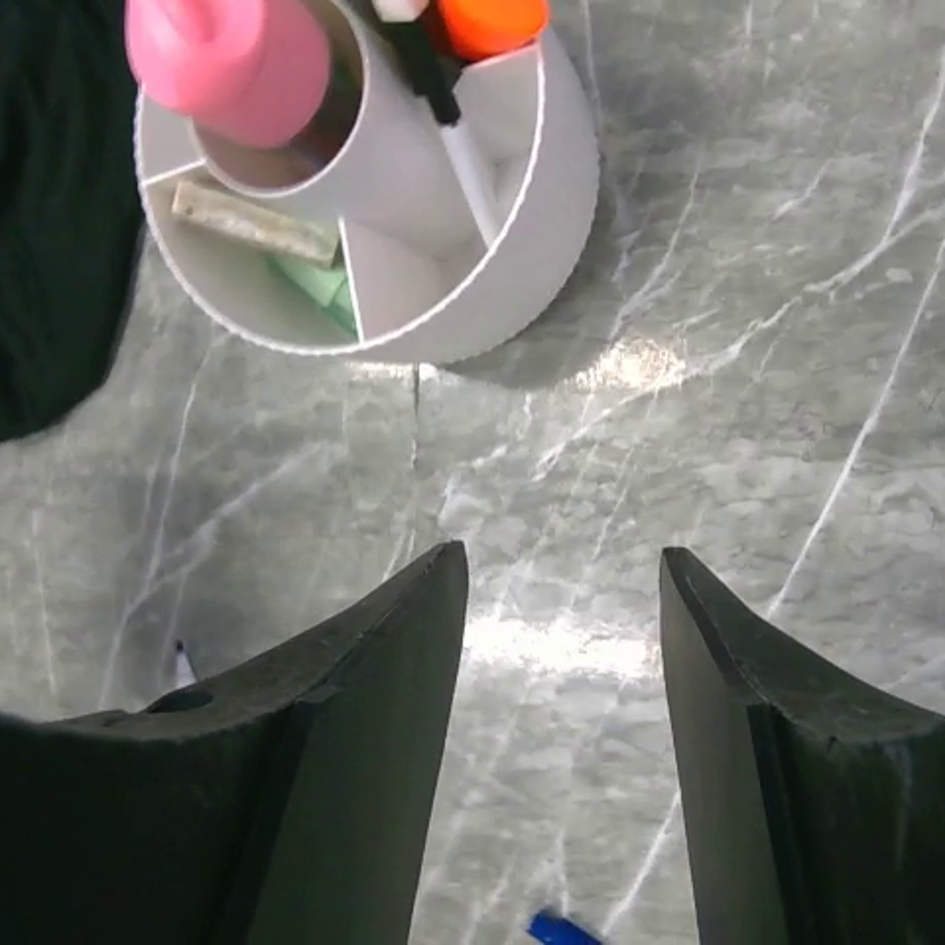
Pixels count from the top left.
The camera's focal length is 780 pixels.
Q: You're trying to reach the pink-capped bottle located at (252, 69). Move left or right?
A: left
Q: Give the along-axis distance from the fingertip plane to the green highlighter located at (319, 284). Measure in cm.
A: 16.1
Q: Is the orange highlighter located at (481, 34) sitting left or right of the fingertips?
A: left
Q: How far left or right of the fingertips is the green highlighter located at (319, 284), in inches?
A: 3.9 to the left
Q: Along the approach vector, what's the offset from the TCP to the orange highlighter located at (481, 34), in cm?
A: 14.9
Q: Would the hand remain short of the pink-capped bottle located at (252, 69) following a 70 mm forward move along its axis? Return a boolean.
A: true
